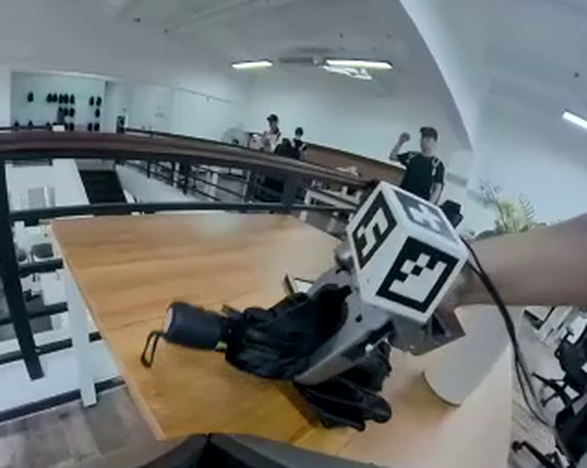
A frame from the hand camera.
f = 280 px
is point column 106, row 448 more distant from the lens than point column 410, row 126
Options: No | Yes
No
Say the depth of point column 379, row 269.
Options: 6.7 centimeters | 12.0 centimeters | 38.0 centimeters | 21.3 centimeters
21.3 centimeters
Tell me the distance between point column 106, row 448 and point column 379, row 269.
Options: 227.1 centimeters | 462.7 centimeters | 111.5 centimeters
111.5 centimeters
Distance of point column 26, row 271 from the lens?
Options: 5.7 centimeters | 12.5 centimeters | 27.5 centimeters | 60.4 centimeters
60.4 centimeters
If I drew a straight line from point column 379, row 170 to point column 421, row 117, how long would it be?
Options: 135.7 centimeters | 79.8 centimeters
135.7 centimeters
